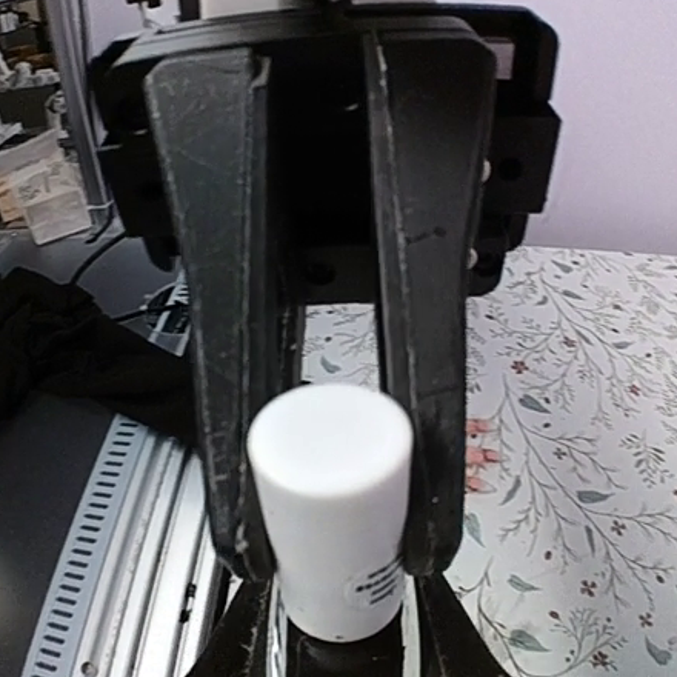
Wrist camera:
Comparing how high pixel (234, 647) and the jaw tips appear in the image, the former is lower.
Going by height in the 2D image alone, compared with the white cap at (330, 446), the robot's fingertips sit lower.
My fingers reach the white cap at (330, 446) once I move 0 centimetres left, 5 centimetres up and 2 centimetres back.
